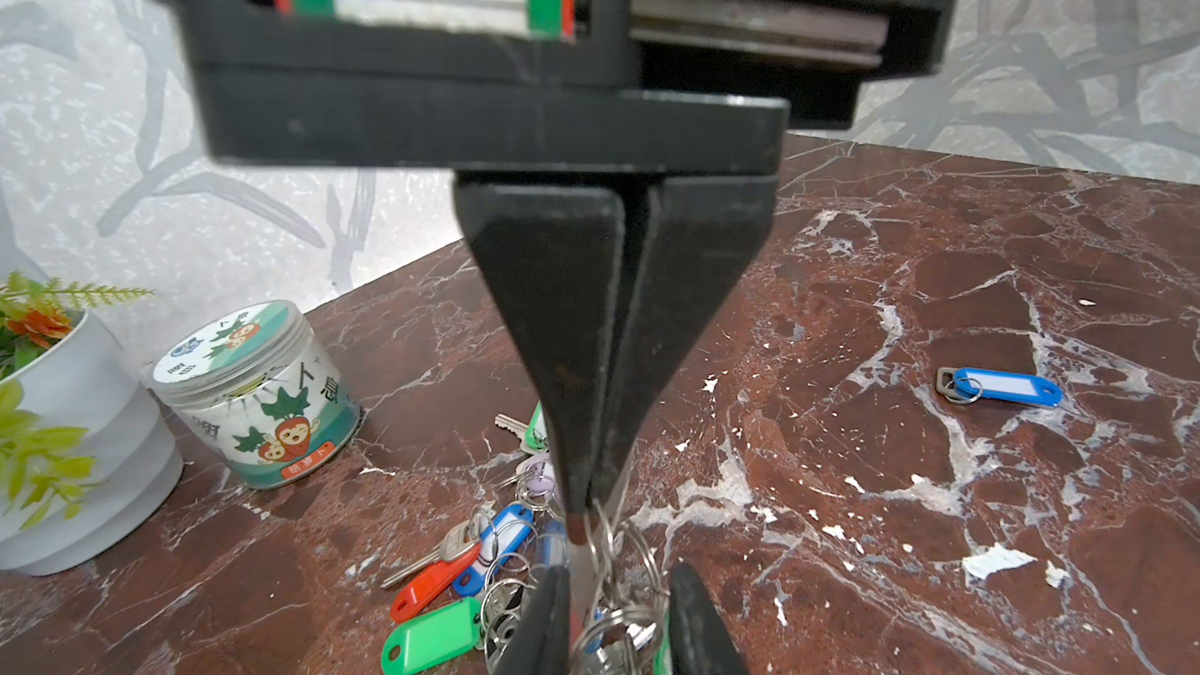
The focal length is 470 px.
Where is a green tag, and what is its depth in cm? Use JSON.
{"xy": [442, 633], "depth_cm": 21.5}
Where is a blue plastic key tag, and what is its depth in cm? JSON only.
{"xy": [967, 385], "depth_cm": 26.4}
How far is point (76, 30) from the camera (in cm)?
38.3
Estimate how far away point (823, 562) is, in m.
0.212
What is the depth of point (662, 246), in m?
0.068
